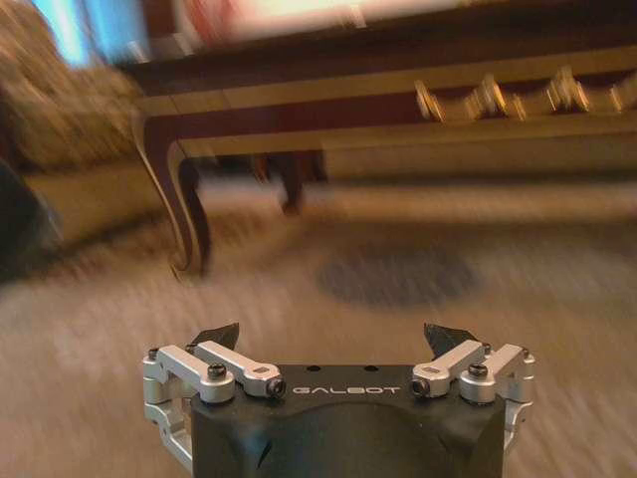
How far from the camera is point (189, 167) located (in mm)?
907

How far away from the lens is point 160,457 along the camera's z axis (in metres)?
0.422

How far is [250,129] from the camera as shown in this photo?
786 mm

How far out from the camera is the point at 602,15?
527mm
